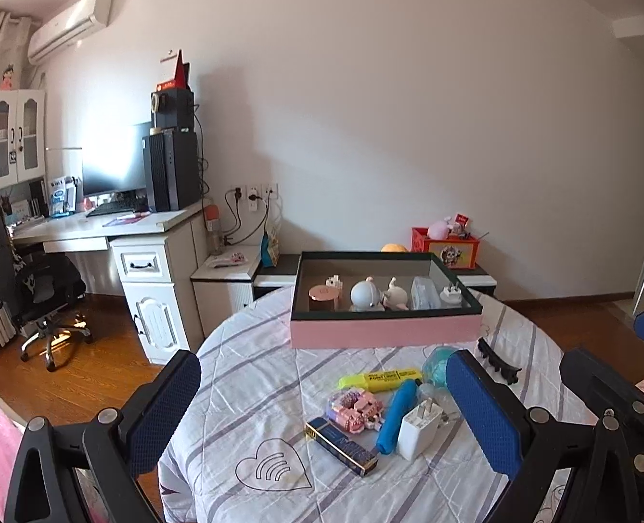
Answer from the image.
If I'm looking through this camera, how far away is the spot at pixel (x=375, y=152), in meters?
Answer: 1.447 m.
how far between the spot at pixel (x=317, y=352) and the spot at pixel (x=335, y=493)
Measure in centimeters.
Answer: 20.9 cm.
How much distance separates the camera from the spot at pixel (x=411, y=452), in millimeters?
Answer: 224 mm.
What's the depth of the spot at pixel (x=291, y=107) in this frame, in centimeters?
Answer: 136.4 cm.
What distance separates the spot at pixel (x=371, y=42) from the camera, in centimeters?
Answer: 124.0 cm.
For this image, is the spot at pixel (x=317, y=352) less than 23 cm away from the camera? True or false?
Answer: False.
